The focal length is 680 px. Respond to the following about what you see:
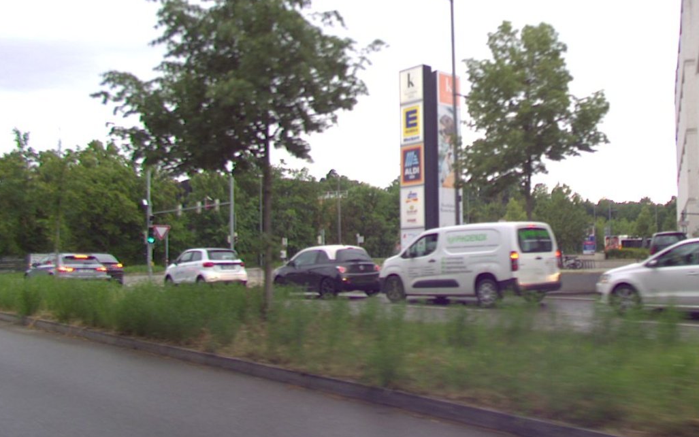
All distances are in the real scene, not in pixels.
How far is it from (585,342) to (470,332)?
1.31 m

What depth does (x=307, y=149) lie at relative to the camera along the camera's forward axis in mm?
10954

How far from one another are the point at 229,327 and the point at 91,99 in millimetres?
3769

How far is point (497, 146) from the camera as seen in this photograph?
58.3 ft

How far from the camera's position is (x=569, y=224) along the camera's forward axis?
50.2 m

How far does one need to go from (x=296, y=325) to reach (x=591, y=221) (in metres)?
46.7

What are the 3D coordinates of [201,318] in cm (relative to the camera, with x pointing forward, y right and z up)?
(1010, -207, -138)

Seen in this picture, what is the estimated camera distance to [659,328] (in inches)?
270

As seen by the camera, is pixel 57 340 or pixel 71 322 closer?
pixel 57 340

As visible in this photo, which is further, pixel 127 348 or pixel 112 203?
pixel 112 203

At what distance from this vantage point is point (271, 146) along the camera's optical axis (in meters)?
10.9

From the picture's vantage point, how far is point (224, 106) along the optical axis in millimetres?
10555

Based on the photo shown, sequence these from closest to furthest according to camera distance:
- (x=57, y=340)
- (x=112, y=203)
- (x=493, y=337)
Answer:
(x=493, y=337) → (x=57, y=340) → (x=112, y=203)

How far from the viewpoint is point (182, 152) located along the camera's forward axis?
10467mm

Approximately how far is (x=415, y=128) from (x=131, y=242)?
173ft

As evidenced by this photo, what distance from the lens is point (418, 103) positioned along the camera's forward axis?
31.6 metres

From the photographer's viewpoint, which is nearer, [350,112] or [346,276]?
[350,112]

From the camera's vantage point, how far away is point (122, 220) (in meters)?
71.6

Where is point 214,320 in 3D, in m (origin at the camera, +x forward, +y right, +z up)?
(10.06, -1.88, -1.43)

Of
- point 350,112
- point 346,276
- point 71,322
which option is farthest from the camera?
point 346,276

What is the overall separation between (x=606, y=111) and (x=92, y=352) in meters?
14.2

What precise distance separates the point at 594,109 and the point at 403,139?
1529cm

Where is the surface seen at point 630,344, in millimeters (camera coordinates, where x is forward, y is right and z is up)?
(6672, 2904, -1263)
